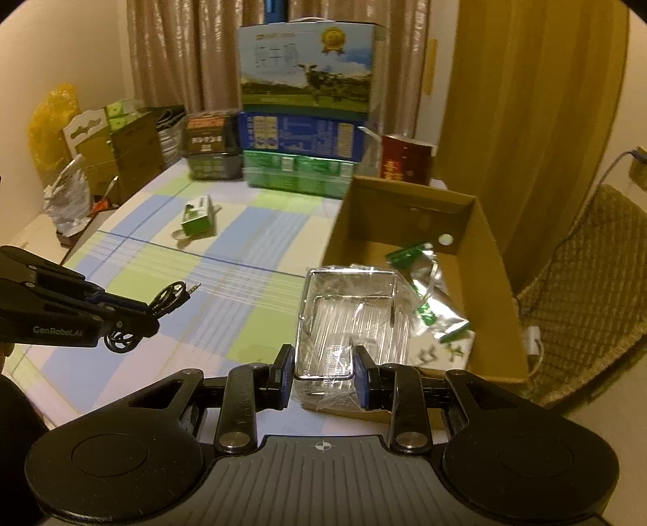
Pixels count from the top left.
Q1. How much larger is the depth of the surface at (233, 42) than that of the surface at (381, 325)? Reply in plain English.
A1. Just about 108 centimeters.

Q2. What distance separates the surface at (190, 247) from the camera? Reply in plain English.
A2. That's 54 centimeters.

Q3. Could you estimate how far the surface at (562, 400) is from the camera? Reply in plain English.
A3. I'd say 51 centimeters.

Q4. the camera and the surface at (356, 50) less than 90 centimeters apart? (yes/no)
A4. Yes.

Q5. Does the surface at (495, 380) appear closer to the camera than the surface at (69, 183) in this picture? (yes/no)
A5. Yes.

Q6. Distance of the surface at (495, 380) relative to the surface at (562, 400)? Reply in plain English.
A6. Roughly 56 centimeters in a straight line.

